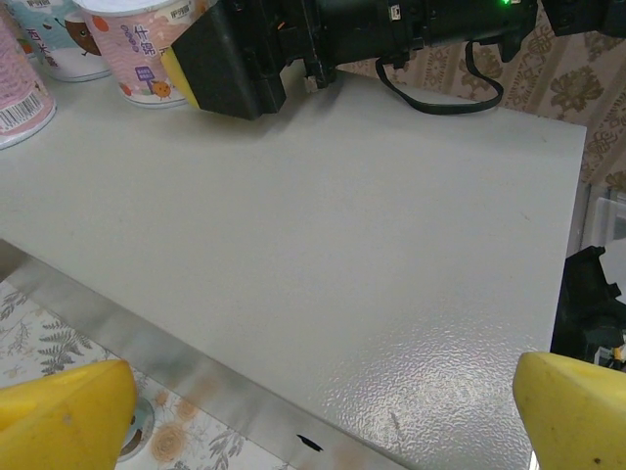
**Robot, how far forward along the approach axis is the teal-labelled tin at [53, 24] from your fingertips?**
21.5 cm

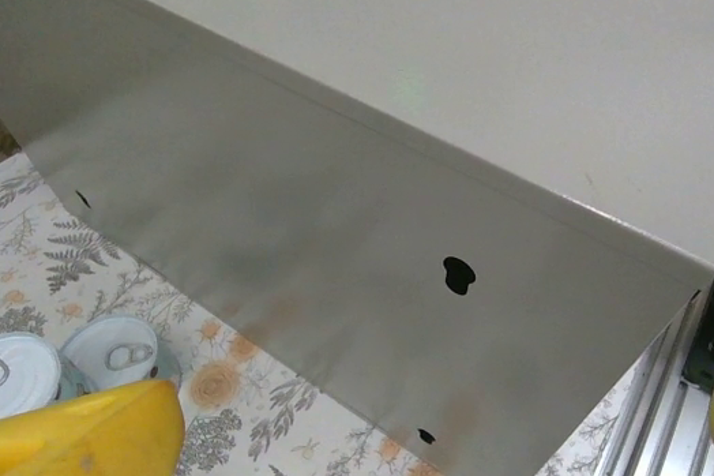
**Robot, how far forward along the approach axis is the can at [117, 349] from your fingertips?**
25.1 cm

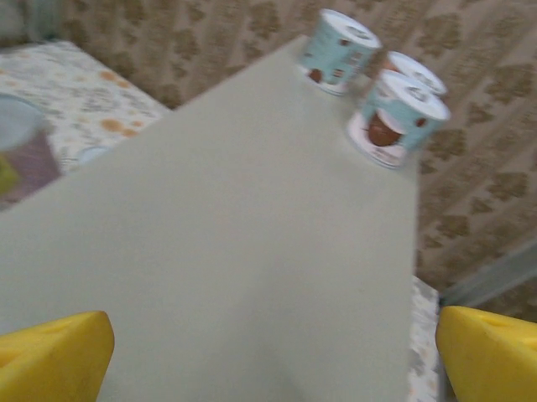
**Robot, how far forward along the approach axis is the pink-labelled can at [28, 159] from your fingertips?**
15.2 cm

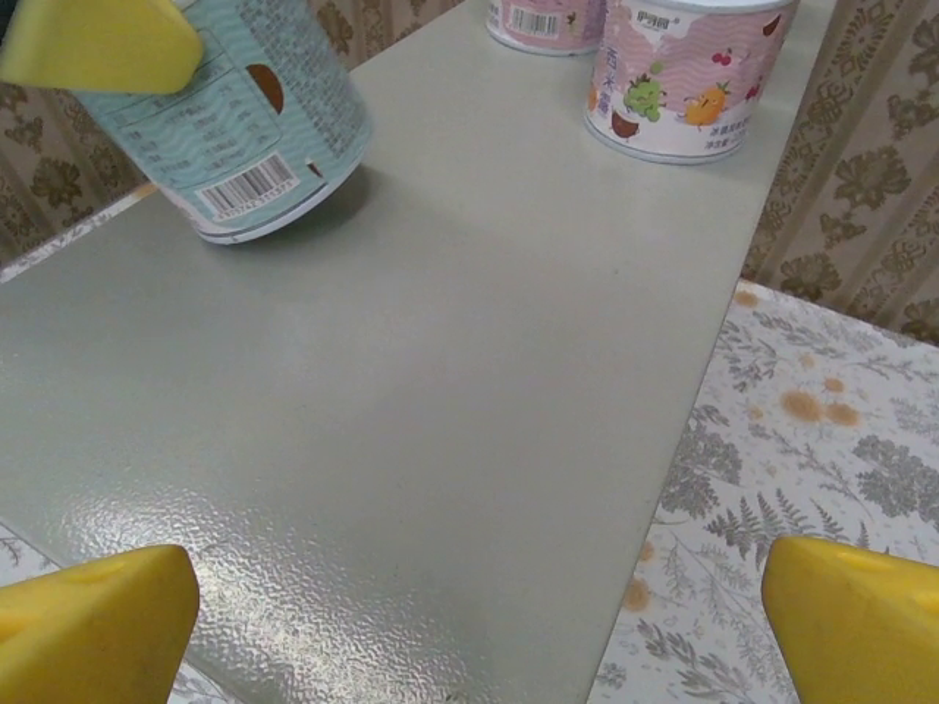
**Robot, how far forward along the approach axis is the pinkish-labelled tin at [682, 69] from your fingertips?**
17.0 cm

